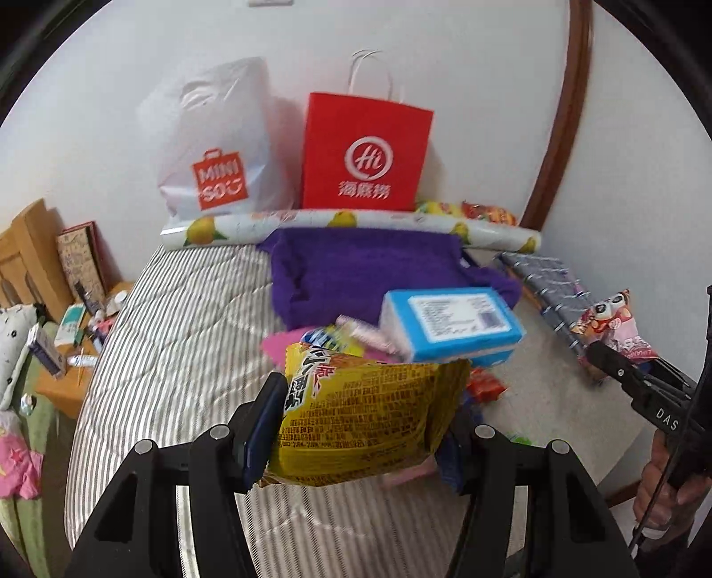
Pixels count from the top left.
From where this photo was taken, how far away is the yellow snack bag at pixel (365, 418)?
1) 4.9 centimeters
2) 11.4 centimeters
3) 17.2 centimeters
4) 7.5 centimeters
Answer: 4)
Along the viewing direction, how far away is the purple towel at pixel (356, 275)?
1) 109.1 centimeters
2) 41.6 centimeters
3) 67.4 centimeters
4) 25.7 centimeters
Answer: 2)
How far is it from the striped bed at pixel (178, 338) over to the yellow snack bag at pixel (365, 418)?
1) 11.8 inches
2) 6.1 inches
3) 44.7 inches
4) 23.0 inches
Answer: 1)
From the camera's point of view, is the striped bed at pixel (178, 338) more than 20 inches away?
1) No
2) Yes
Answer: 1)
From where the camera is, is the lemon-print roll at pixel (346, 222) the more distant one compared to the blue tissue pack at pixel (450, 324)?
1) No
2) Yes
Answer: 2)
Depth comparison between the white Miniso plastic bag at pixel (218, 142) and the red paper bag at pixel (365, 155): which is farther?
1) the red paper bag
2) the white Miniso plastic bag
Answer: 1)
